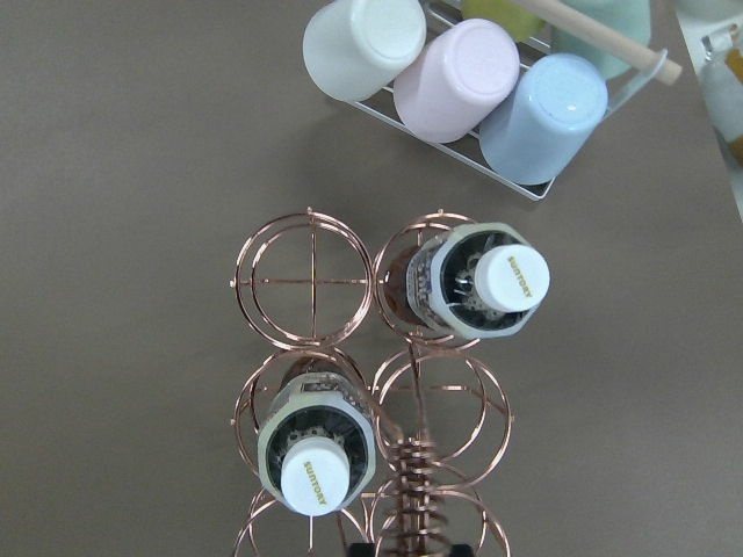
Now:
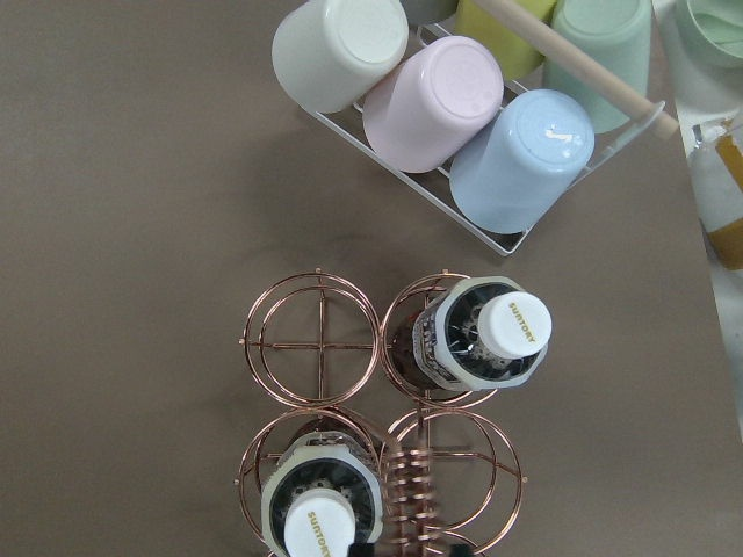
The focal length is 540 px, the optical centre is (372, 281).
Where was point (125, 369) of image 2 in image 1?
[234, 363]
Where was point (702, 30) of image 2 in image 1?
out of view
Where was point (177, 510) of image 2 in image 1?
hidden
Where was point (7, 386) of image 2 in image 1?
[148, 408]
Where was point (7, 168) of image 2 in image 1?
[74, 235]
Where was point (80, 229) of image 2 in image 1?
[153, 263]
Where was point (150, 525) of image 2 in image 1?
hidden
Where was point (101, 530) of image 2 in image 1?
[265, 492]
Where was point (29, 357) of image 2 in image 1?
[155, 380]
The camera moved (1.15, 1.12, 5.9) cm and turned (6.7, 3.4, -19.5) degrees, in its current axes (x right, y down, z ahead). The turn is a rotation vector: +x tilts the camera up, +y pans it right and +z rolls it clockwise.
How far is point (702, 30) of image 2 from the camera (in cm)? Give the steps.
In image 1: out of view, so can't triangulate
Estimated depth ~ 53.0 cm
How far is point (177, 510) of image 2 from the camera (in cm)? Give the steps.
In image 1: hidden, so can't triangulate
Estimated depth ~ 43.7 cm
